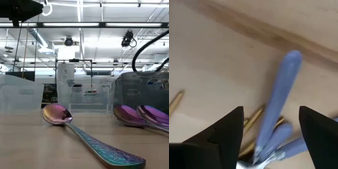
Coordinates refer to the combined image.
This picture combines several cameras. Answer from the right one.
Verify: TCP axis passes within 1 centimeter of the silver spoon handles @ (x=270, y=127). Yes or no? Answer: No
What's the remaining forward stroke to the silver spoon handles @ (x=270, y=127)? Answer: Around 1.4 centimeters
